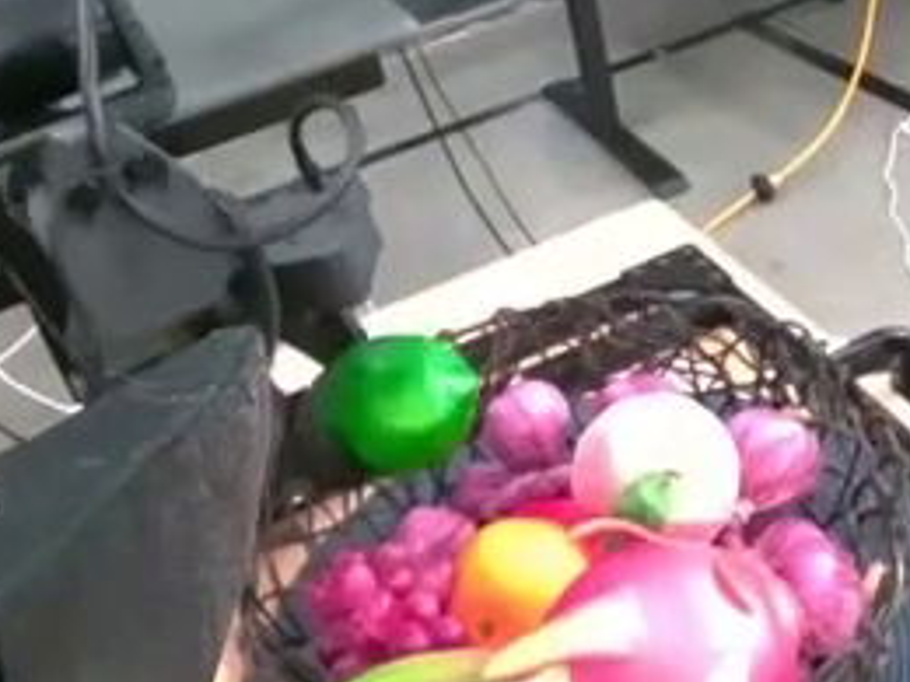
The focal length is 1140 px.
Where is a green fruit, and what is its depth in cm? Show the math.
Pixel: (397, 389)
Edges: (349, 453), (453, 349)
Size in the image = √((453 − 349)² + (453 − 349)²) = 147 px
Physical size ≈ 7.0 cm
Depth = focal length × physical size / size in the image = 1140 × 7.0 / 147 = 54.3 cm
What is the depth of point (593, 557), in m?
0.468
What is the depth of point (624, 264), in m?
0.866
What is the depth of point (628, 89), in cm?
315.6
